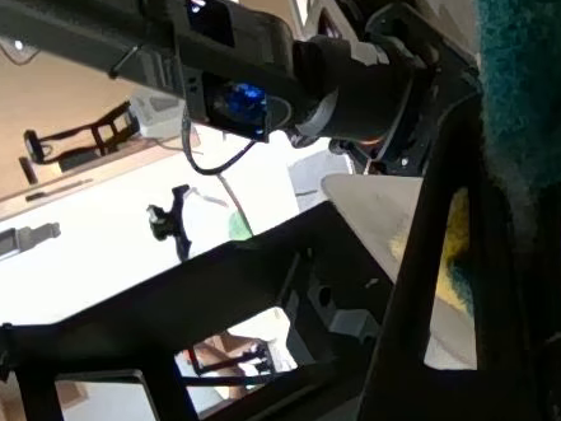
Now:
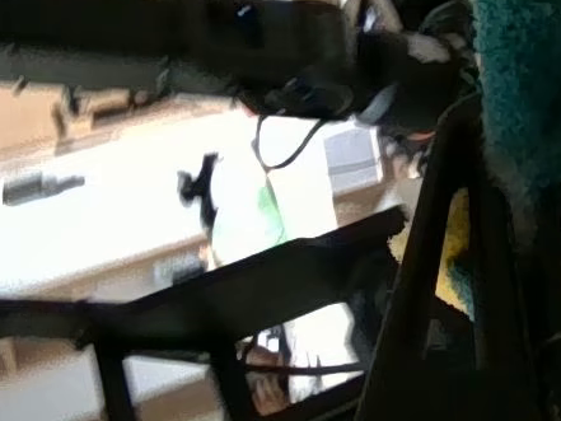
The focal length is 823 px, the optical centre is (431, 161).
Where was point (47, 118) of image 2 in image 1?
[15, 173]
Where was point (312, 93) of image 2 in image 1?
[260, 103]
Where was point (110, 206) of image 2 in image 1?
[85, 252]
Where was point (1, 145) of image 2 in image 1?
out of view
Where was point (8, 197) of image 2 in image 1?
out of view
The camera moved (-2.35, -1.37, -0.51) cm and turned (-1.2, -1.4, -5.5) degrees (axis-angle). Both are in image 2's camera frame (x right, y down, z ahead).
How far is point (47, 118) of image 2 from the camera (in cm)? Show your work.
Same point in image 1: (15, 173)
Lens distortion: small
With the camera's turn undone = (15, 173) rotated by (1.2, 1.4, 5.5) degrees = (41, 117)
Disparity in x = 41 − 47 = -6 px, too small to triangulate
Estimated depth ≈ 314.6 cm
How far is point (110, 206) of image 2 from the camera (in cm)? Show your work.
Same point in image 1: (85, 252)
Lens distortion: small
With the camera's turn undone = (85, 252) rotated by (1.2, 1.4, 5.5) degrees = (103, 202)
Disparity in x = 103 − 110 = -7 px, too small to triangulate
Estimated depth ≈ 330.6 cm
